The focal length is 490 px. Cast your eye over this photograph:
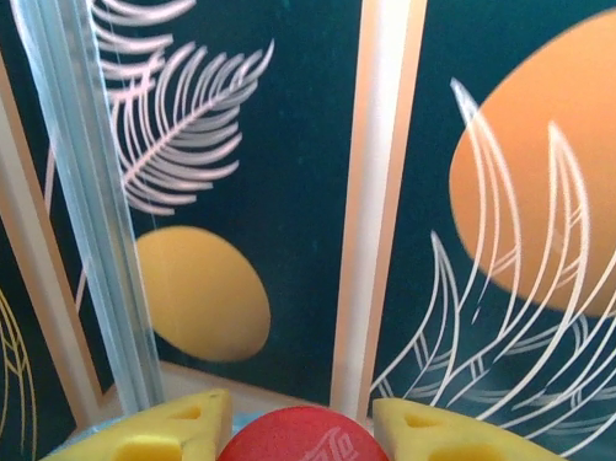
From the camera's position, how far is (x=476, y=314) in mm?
421

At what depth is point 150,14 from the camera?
0.369 metres

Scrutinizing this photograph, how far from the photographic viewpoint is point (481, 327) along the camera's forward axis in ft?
1.399

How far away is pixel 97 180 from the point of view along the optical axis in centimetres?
43.9

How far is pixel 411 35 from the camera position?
0.326 metres

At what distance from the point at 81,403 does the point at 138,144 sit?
293mm

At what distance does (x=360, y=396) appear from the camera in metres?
0.514

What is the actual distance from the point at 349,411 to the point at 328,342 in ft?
0.328

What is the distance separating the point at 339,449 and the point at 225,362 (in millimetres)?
490

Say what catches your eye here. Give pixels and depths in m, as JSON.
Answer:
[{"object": "patterned wall", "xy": [509, 91], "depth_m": 0.326}]

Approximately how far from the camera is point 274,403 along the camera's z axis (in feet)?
1.856

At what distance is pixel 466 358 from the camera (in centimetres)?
44.8

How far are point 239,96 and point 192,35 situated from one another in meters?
0.057

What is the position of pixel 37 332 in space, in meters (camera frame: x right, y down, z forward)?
(-0.250, 0.094, 0.433)

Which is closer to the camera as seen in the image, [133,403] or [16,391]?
[16,391]

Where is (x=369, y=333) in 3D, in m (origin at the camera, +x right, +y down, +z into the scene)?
(0.058, 0.099, 0.467)

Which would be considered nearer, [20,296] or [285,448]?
[285,448]

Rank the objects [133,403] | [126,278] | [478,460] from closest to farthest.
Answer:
[478,460], [126,278], [133,403]
